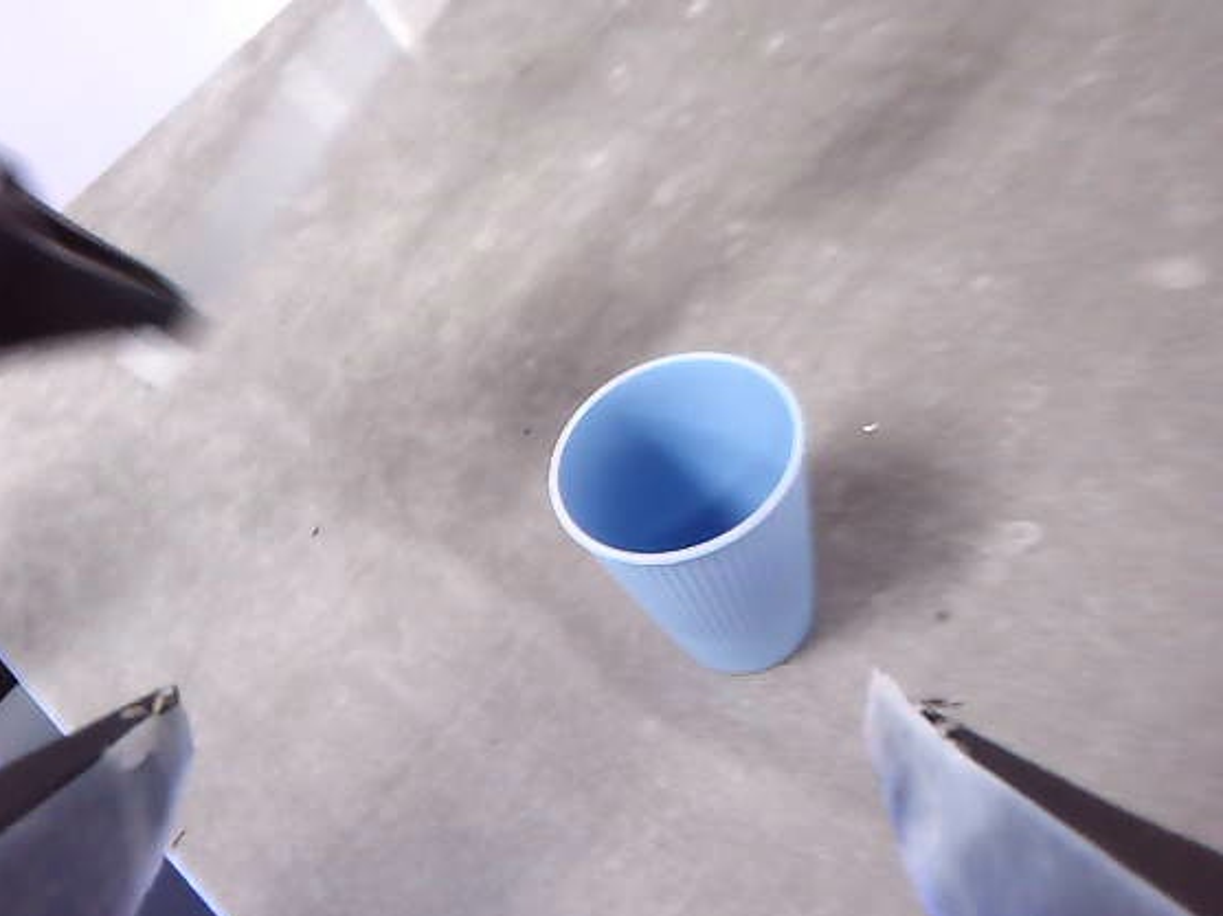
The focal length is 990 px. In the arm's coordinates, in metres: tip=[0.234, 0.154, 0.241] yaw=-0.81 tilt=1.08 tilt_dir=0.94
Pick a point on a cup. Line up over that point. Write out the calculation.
Cup: pixel (686, 506)
Spot straight below the gripper: below the image
Gap right in the image ≈ 0.001 m
Gap up in the image ≈ 0.180 m
Image right, in the arm's axes = (cos(yaw), sin(yaw)) = (cos(-0.81), sin(-0.81)) = (0.689, -0.724)
Image up, in the arm's axes = (-sin(yaw), cos(yaw)) = (0.724, 0.689)
Move = gap right · image right + gap up · image up = 0.001 · (0.689, -0.724) + 0.180 · (0.724, 0.689) = (0.131, 0.123) m
Goal = tip + move = (0.234, 0.154) + (0.131, 0.123) = (0.365, 0.277) m
Length of the move = √(0.131² + 0.123²) = 0.180 m
Lined up before the move (within 0.02 m)? 0.180 ≥ 0.02, so no
